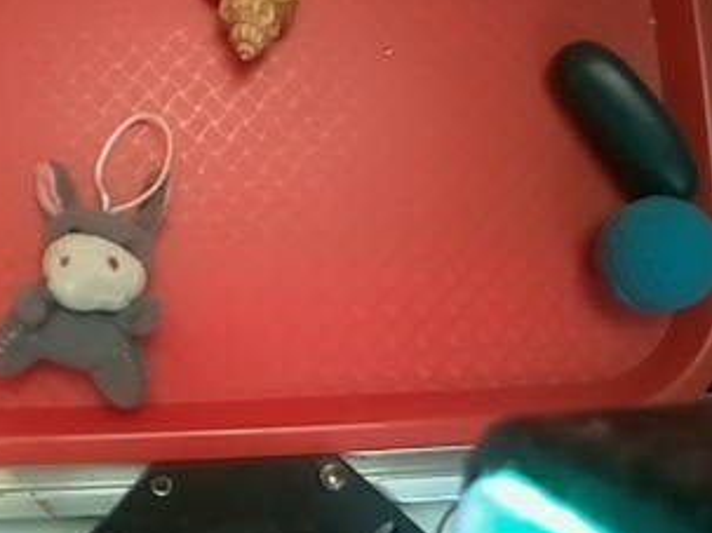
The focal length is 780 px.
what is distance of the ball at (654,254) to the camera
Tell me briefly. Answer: The range from the camera to the ball at (654,254) is 11 inches.
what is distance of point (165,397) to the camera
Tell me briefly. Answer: The range from the camera to point (165,397) is 11 inches.
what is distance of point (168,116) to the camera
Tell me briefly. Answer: The range from the camera to point (168,116) is 11 inches.
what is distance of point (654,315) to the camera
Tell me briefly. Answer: The range from the camera to point (654,315) is 12 inches.
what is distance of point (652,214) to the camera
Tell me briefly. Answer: The range from the camera to point (652,214) is 11 inches.
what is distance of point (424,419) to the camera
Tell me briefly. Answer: The range from the camera to point (424,419) is 11 inches.
